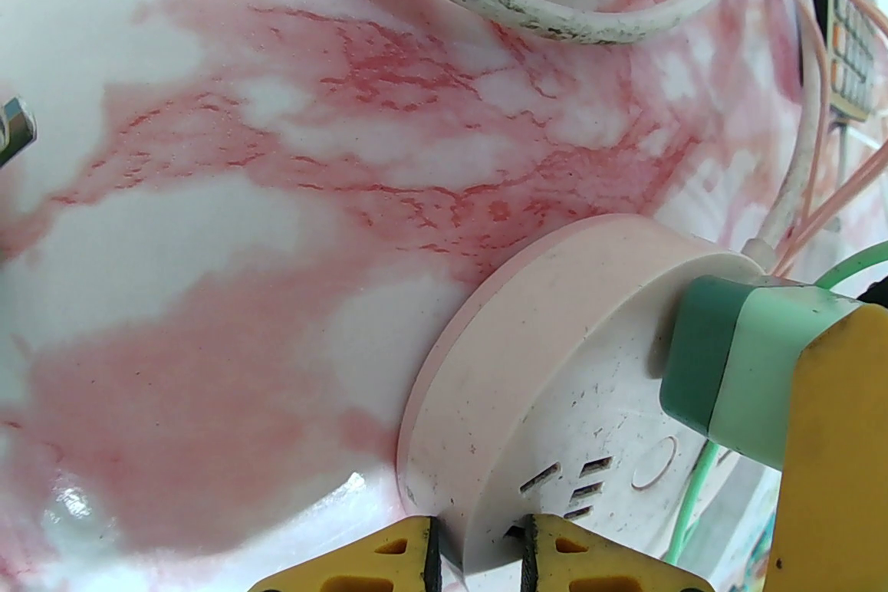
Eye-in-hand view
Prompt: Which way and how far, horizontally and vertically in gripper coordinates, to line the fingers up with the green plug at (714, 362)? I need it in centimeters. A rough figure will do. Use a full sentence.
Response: To center the green plug at (714, 362) on the tool axis, the gripper moves 5 cm to the right and 3 cm up.

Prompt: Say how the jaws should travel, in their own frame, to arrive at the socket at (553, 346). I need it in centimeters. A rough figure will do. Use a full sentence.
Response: In the end effector's own frame, reaching the socket at (553, 346) takes a move of 2 cm to the right, 4 cm up and 1 cm forward.

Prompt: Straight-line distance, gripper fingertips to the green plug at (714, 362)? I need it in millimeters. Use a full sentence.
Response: The green plug at (714, 362) is located 57 mm from the end effector's fingertips.

